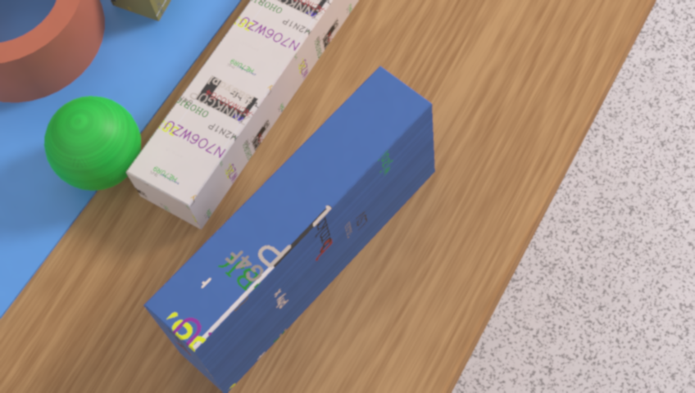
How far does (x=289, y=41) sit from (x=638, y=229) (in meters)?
0.727

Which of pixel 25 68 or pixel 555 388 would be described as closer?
pixel 25 68

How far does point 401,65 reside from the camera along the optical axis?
72.7 cm

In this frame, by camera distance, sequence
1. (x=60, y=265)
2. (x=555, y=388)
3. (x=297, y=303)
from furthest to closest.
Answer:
(x=555, y=388) > (x=60, y=265) > (x=297, y=303)

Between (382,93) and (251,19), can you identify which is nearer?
(382,93)

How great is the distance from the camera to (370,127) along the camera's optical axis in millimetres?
613

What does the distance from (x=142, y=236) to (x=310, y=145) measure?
0.142 m

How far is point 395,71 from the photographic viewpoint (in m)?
0.725

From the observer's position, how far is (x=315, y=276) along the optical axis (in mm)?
642

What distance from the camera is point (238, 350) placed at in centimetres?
61.9

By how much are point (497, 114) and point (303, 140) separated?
121 millimetres

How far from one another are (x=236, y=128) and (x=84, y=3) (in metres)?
0.132

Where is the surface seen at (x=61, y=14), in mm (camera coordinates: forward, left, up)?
(705, 175, 112)

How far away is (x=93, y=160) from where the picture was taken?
663mm

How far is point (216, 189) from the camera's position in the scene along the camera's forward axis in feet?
2.245

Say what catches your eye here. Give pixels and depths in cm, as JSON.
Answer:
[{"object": "ball", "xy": [92, 142], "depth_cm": 66.1}]

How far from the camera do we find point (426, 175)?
685mm

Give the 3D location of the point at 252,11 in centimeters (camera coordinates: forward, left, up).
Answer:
(71.0, 5.8, 11.5)
